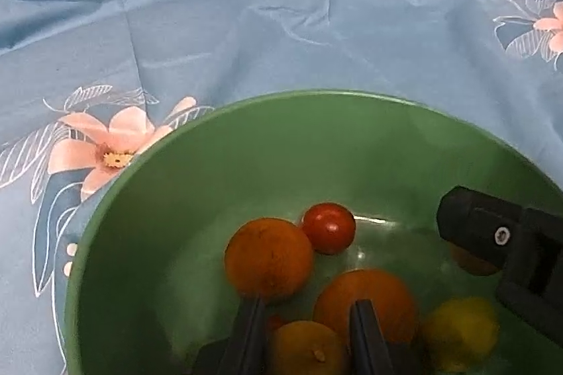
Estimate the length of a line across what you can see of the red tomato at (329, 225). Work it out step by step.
Physical size ≈ 2.8 cm
Opposite edges: (316, 204), (344, 250)
Size in the image = √((344 - 316)² + (250 - 204)²) = 54 px
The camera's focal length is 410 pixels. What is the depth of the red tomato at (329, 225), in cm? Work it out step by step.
Depth = focal length · physical size / size in the image = 410 · 2.8 / 54 = 21.3 cm
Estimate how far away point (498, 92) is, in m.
0.369
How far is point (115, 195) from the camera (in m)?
0.136
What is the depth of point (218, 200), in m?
0.193
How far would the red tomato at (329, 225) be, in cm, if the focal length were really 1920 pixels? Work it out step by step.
Depth = focal length · physical size / size in the image = 1920 · 2.8 / 54 = 99.6 cm
